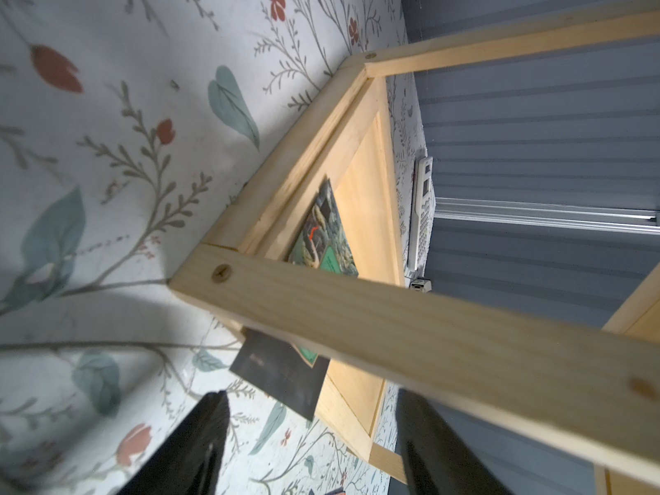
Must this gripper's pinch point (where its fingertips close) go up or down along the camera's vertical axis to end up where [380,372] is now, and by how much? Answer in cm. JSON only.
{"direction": "up", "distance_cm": 2.5}

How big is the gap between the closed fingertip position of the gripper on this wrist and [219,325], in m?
0.051

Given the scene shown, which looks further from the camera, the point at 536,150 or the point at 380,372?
the point at 536,150

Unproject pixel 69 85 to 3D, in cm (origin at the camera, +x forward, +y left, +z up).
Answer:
(6.3, 6.4, 3.7)

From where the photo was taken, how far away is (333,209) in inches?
5.83

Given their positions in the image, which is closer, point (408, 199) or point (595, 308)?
point (408, 199)

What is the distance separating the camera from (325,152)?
0.448 feet

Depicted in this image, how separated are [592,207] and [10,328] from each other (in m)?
0.850

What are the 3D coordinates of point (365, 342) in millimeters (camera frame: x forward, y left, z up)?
(63, -8, -20)

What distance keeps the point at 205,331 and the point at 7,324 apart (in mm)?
60

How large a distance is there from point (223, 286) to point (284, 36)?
115 millimetres

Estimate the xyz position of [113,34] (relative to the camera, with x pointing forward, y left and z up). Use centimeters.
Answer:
(7.0, 5.8, 5.4)

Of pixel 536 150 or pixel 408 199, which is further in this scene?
pixel 536 150

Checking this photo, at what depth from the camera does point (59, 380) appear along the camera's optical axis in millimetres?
68

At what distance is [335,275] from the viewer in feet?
0.252

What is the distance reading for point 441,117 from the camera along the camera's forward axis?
0.471m

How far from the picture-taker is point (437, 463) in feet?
0.225

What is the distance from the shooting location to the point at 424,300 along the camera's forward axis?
0.216 feet

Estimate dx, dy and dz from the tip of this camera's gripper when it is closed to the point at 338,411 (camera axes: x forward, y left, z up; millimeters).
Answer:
(100, -12, -57)

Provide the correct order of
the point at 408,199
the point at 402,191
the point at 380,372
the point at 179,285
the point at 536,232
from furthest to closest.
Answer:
the point at 536,232
the point at 408,199
the point at 402,191
the point at 179,285
the point at 380,372

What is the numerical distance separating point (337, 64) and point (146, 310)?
0.171 meters

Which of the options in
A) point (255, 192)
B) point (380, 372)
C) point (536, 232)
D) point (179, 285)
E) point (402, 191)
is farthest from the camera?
point (536, 232)

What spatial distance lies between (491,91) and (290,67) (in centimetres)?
38.0

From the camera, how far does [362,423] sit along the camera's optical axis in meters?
0.263

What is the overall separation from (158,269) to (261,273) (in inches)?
1.45

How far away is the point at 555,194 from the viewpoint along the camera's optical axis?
618 millimetres

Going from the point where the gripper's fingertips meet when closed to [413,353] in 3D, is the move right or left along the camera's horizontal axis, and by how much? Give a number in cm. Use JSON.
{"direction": "right", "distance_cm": 2.4}
